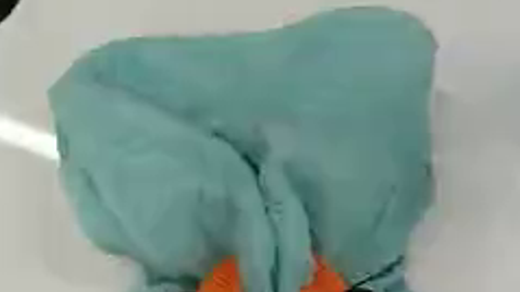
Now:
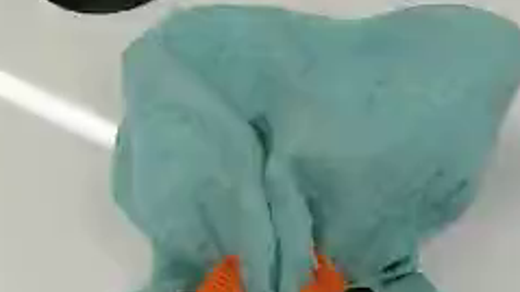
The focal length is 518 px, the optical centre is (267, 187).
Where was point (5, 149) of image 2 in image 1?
out of view
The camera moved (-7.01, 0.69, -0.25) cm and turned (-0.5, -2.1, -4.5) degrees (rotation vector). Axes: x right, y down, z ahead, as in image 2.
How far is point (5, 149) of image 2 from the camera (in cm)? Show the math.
Same point in image 1: out of view, so can't triangulate
Estimated depth ~ 23.9 cm
